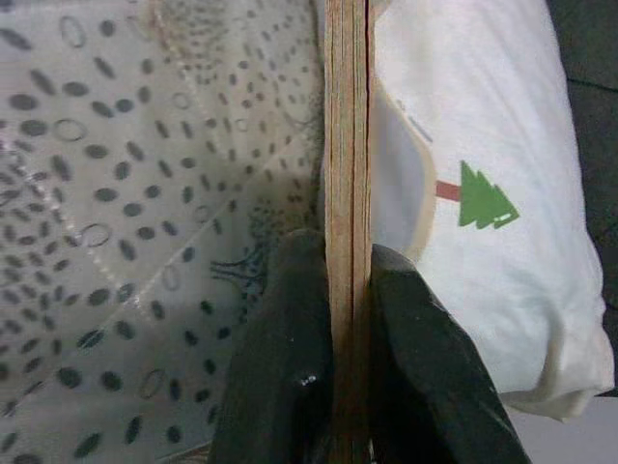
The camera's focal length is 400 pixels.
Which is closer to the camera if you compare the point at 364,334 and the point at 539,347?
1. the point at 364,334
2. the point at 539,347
1.
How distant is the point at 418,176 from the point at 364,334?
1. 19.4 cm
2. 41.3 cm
1.
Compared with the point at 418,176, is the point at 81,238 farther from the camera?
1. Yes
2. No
2.
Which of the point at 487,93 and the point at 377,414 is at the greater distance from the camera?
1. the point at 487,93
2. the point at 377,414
1.
